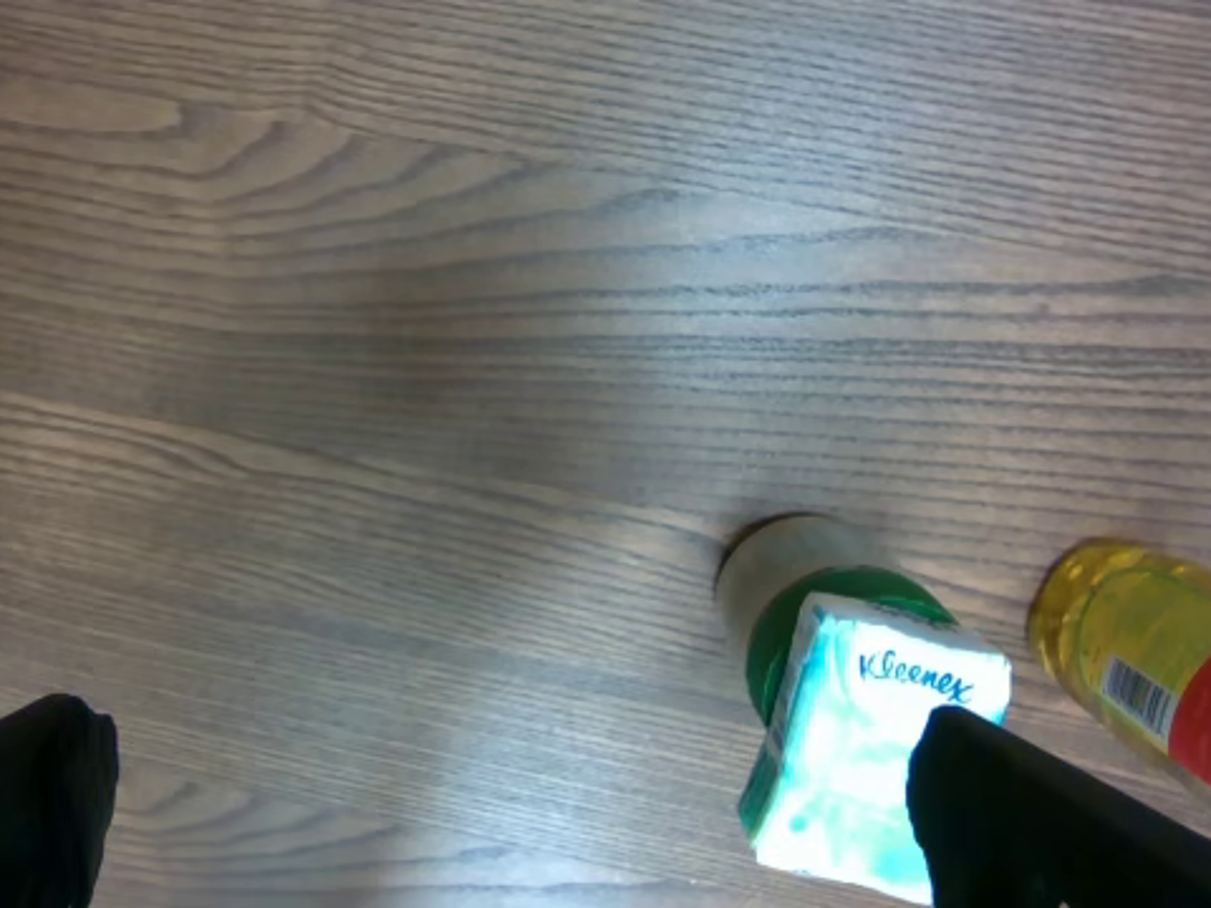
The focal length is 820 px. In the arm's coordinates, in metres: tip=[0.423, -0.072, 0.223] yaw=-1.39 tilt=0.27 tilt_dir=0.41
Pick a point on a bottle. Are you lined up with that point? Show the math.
Bottle: at (1179, 667)
Going straight down, the gripper lands at: (534, 430)
Gap right in the image ≈ 0.200 m
Gap up in the image ≈ -0.056 m
Image right, in the arm's axes = (cos(yaw), sin(yaw)) = (cos(-1.39), sin(-1.39)) = (0.180, -0.984)
Image up, in the arm's axes = (-sin(yaw), cos(yaw)) = (0.984, 0.180)
Move = gap right × image right + gap up × image up = 0.200 × (0.180, -0.984) + (-0.056) × (0.984, 0.180) = (-0.019, -0.207) m
New position = tip + move = (0.423, -0.072) + (-0.019, -0.207) = (0.404, -0.279) m
Length of the move = √((-0.019)² + (-0.207)²) = 0.208 m
Lined up (within 0.02 m)? 0.208 ≥ 0.02, so no
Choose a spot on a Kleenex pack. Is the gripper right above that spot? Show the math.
Kleenex pack: at (864, 742)
Going straight down, the gripper lands at: (534, 430)
Gap right in the image ≈ 0.092 m
Gap up in the image ≈ -0.064 m
Image right, in the arm's axes = (cos(yaw), sin(yaw)) = (cos(-1.39), sin(-1.39)) = (0.180, -0.984)
Image up, in the arm's axes = (-sin(yaw), cos(yaw)) = (0.984, 0.180)
Move = gap right × image right + gap up × image up = 0.092 × (0.180, -0.984) + (-0.064) × (0.984, 0.180) = (-0.046, -0.102) m
New position = tip + move = (0.423, -0.072) + (-0.046, -0.102) = (0.377, -0.174) m
Length of the move = √((-0.046)² + (-0.102)²) = 0.112 m
Lined up (within 0.02 m)? 0.112 ≥ 0.02, so no
